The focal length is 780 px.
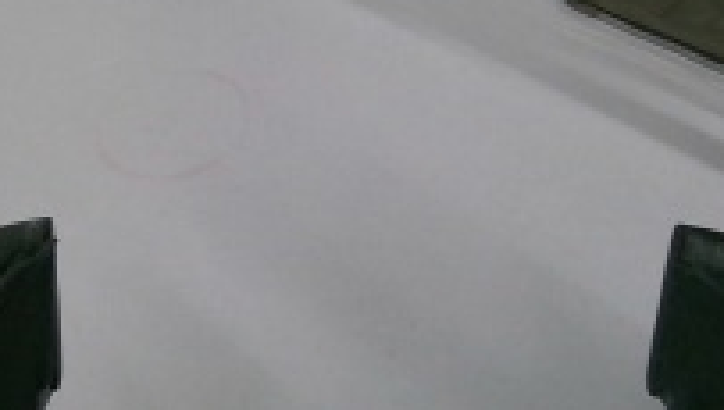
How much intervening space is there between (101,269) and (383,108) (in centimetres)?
7.8

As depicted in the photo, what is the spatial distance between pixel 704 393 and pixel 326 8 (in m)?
0.157

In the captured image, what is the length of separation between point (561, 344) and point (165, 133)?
0.105 m

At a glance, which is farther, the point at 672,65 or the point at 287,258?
the point at 672,65

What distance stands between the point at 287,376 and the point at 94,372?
0.039 meters

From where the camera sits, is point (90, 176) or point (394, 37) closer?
point (90, 176)

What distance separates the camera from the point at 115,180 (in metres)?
0.181

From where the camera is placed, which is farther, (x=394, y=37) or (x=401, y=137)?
(x=394, y=37)

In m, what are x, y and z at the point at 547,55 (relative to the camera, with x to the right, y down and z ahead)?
(0.046, -0.038, 0.203)

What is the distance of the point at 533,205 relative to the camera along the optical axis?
0.172 m

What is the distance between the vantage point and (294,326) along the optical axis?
0.507 feet

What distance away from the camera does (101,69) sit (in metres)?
0.207

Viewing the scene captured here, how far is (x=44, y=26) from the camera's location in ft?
0.722

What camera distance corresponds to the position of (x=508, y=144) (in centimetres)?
18.4

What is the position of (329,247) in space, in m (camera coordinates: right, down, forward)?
(-0.007, 0.009, 0.167)

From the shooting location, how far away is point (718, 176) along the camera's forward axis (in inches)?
6.92

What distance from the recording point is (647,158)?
180mm
